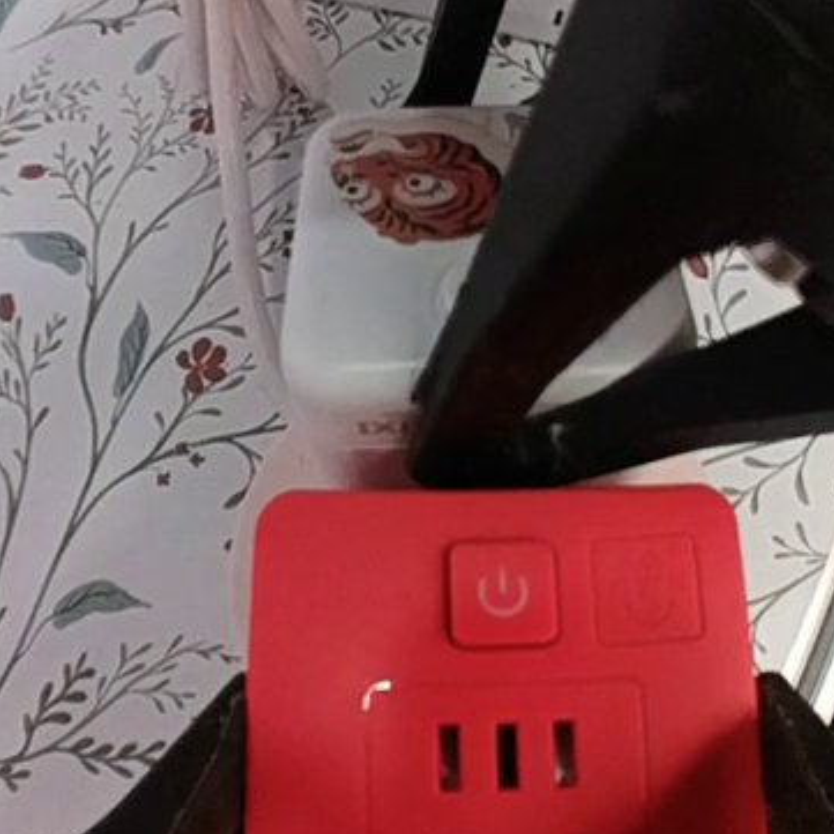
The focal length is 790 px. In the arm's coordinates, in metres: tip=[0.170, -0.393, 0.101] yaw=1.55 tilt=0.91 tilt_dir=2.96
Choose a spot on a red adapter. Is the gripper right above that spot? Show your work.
Red adapter: pixel (500, 684)
Where the gripper would land: (508, 725)
Error right in the picture: about -0.004 m
Error up in the picture: about 0.006 m
Picture right, in the arm's axes = (cos(yaw), sin(yaw)) = (cos(1.55), sin(1.55)) = (0.021, 1.000)
Picture up, in the arm's axes = (-sin(yaw), cos(yaw)) = (-1.000, 0.021)
Move = error right * picture right + error up * picture up = -0.004 * (0.021, 1.000) + 0.006 * (-1.000, 0.021) = (-0.006, -0.004) m
New position = tip + move = (0.170, -0.393) + (-0.006, -0.004) = (0.164, -0.397) m
Length of the move = sqrt((-0.006)^2 + (-0.004)^2) = 0.007 m
Lined up (within 0.02 m)? 0.007 < 0.02, so yes
